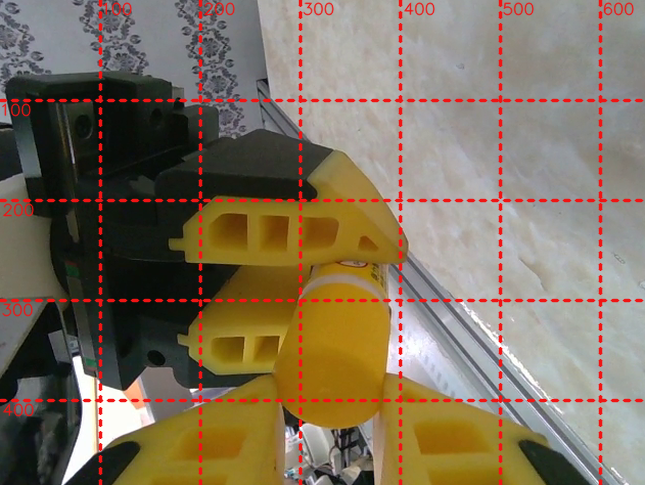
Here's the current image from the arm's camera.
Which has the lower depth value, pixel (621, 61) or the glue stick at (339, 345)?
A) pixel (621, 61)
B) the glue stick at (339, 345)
B

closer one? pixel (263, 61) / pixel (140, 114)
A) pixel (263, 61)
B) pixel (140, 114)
B

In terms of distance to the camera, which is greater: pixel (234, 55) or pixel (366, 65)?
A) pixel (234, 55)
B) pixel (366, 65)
A

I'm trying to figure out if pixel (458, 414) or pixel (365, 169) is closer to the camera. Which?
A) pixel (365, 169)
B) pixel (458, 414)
B

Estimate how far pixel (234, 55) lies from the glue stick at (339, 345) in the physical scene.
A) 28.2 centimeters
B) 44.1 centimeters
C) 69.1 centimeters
C

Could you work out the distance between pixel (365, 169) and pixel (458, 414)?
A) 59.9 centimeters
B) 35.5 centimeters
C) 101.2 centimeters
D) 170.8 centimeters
B

